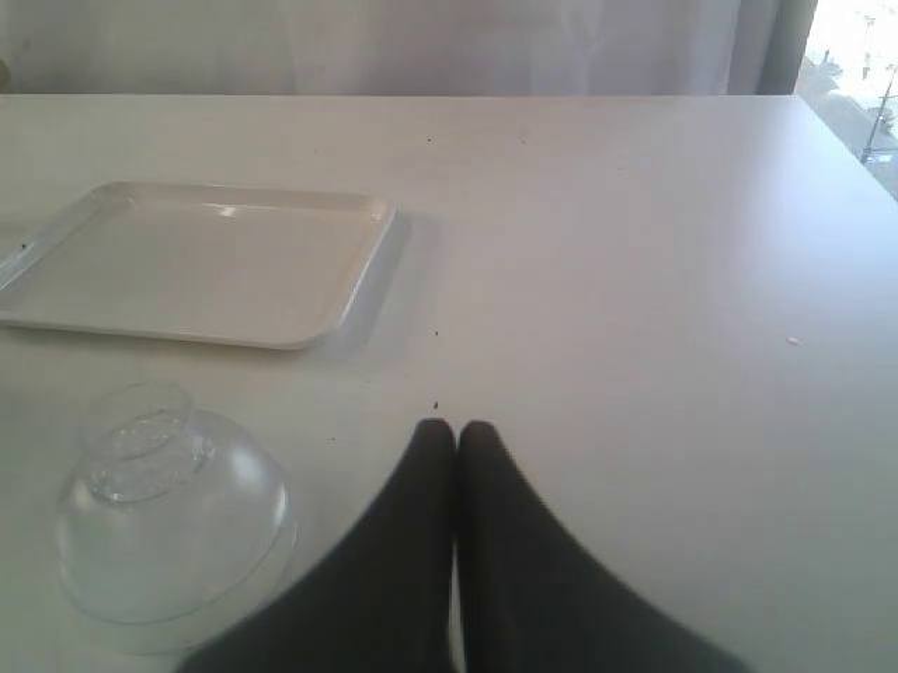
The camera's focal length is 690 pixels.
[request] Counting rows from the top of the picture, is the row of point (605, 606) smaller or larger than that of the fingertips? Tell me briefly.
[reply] The row number is larger for point (605, 606).
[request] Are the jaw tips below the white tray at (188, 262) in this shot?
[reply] Yes.
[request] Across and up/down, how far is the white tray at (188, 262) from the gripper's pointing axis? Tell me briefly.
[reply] Go 16.8 cm to the left and 6.0 cm down.
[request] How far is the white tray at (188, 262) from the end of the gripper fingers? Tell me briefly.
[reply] Around 38.4 cm, I'd say.
